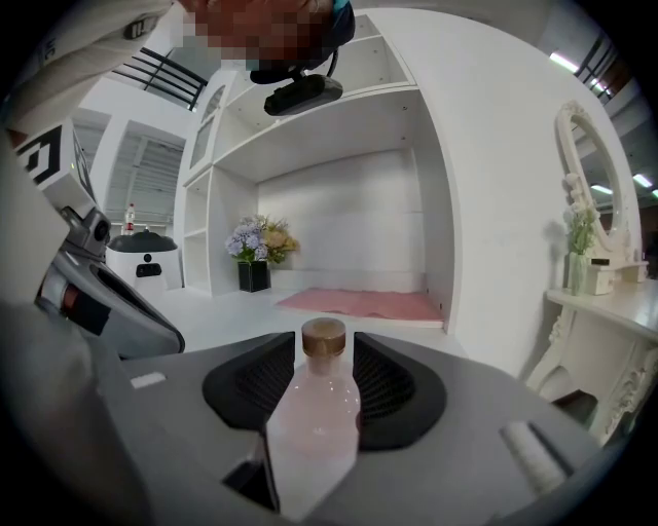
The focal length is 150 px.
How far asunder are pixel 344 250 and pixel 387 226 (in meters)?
0.18

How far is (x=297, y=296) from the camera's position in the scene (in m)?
0.50

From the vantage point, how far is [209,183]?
1.602 feet

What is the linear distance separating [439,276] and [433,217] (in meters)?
0.16

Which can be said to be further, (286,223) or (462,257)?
(286,223)

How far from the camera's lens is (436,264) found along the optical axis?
35.8 centimetres

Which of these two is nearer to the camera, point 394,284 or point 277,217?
point 394,284

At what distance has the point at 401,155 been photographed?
0.48 m

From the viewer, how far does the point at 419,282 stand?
1.578 feet

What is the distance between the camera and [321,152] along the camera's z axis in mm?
518

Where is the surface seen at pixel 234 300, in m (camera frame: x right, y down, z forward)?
(-0.332, 0.140, 0.490)

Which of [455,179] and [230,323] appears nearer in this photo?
[455,179]

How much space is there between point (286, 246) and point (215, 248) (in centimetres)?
29.0

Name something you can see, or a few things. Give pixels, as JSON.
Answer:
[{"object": "pale pink see-through bottle", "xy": [315, 417]}]

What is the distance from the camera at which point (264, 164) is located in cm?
56.1

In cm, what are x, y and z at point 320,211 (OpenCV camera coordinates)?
(-3.5, -20.2, 61.1)

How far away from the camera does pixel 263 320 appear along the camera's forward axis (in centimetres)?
34.5

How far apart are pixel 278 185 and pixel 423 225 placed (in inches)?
25.35
